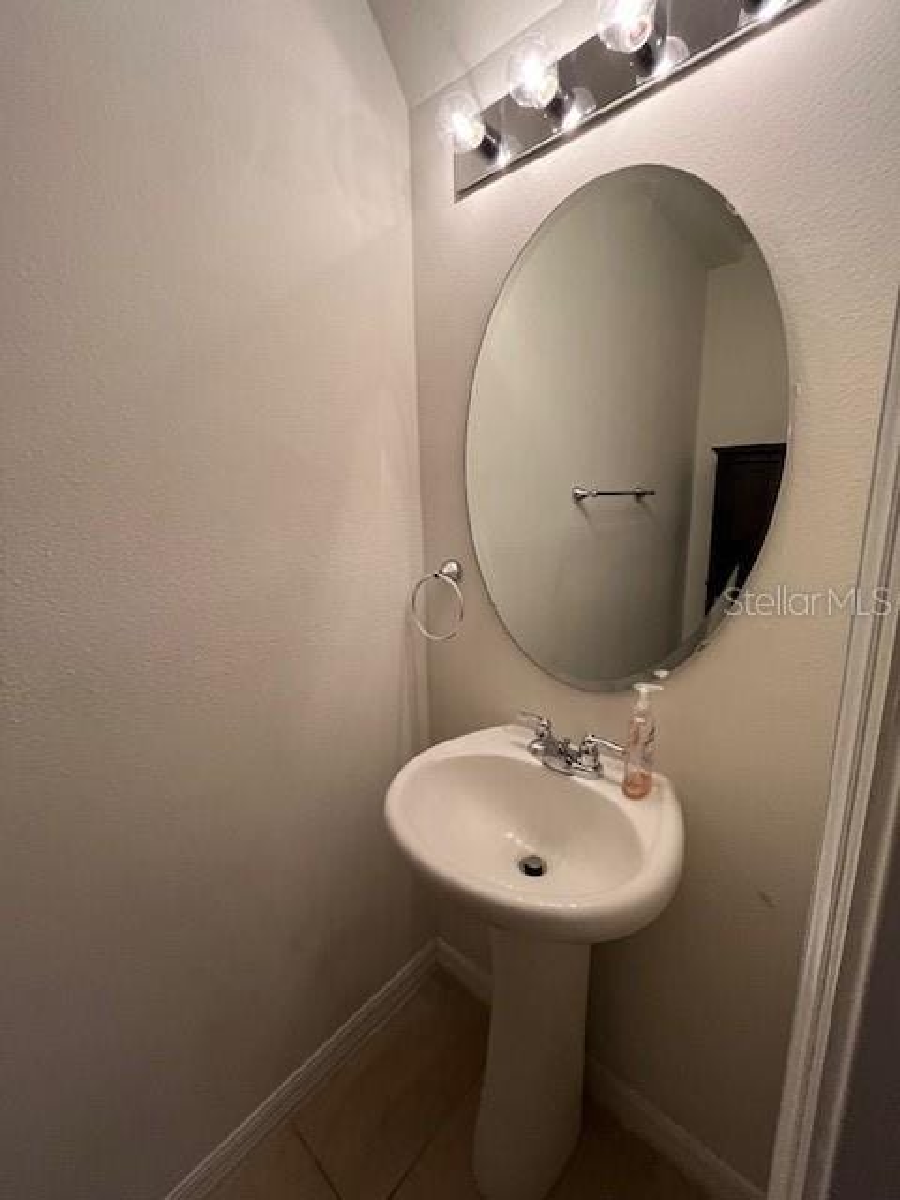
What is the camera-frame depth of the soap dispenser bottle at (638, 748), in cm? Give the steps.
Edges: (644, 682), (636, 800)
True size across the line of sight ≈ 20.5 cm
Apparent size = √((644 − 636)² + (800 − 682)²) = 118 px
Focal length ≈ 480 px
Distance from the camera = focal length × true size / apparent size = 480 × 20.5 / 118 = 83.4 cm
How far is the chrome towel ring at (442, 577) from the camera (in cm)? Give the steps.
Edges: (445, 561), (445, 642)
True size across the line of sight ≈ 19.1 cm
Apparent size = 642 − 561 = 81 px
Distance from the camera = focal length × true size / apparent size = 480 × 19.1 / 81 = 113.2 cm
